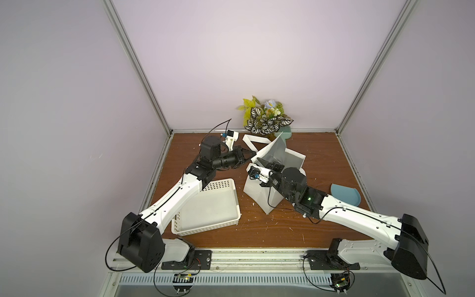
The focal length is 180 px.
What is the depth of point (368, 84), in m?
0.96
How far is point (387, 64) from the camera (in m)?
0.87
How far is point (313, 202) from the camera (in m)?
0.54
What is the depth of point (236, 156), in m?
0.65
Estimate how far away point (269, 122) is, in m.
0.92
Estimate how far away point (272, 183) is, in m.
0.62
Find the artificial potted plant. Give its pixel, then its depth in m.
(266, 118), 0.947 m
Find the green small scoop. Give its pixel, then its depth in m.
(286, 133), 1.212 m
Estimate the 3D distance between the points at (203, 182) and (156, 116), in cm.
76.4
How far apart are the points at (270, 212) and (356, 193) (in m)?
0.47
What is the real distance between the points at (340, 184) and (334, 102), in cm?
48.9
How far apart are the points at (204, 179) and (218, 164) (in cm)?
8.9
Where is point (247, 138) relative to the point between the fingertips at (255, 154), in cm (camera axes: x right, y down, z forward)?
-3.3, -6.6, 3.6
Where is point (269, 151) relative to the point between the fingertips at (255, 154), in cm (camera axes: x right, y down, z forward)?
6.3, -1.2, 5.9
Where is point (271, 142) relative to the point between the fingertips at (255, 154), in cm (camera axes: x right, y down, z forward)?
6.9, -4.7, 4.6
